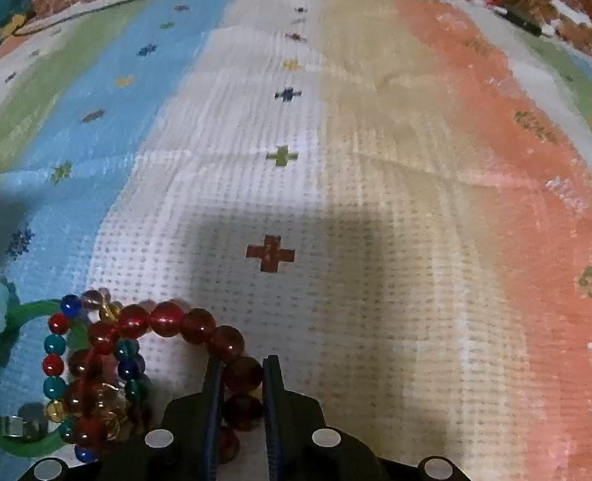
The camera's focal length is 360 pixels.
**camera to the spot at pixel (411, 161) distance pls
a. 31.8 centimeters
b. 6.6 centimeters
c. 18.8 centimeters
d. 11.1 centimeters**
c.

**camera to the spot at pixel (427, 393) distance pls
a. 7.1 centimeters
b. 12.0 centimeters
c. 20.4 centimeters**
b.

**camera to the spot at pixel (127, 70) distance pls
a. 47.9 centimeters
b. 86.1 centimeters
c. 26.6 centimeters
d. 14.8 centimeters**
c.

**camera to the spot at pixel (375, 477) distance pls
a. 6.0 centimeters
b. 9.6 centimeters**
a.

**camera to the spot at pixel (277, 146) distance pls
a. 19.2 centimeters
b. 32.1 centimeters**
a.

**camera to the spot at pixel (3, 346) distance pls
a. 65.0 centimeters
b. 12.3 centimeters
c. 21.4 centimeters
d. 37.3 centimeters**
b.

